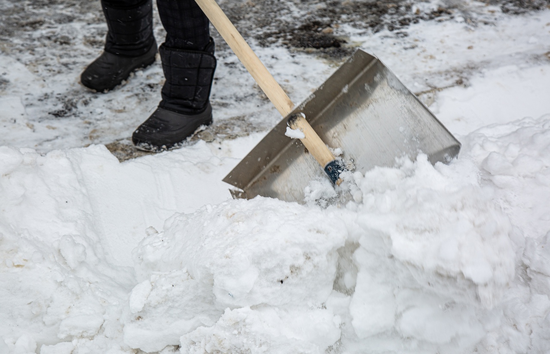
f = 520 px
**Question:** If I'm looking through this camera, how far away is the boot shaft located at (187, 78) (metres)?
**Answer:** 1.41 meters.

**Question:** Under 1 meter from the camera, the boot sole located at (175, 145)?
**Answer:** No.

**Question:** Say the depth of the black winter boot located at (179, 100). Measure in metres.
**Answer:** 1.45 meters.

**Question:** The black winter boot located at (179, 100) to the boot sole located at (175, 145), how far (metres)?
**Answer:** 0.13 meters.

**Question:** I'd like to know which is nearer the camera: the point at (368, 116) or the point at (490, 27).
**Answer:** The point at (368, 116).

**Question:** The point at (127, 212): more than 0.8 meters from the lens or not?
**Answer:** Yes.

**Question:** Estimate depth: the point at (249, 188). Measure in metres.
**Answer:** 1.12 meters.

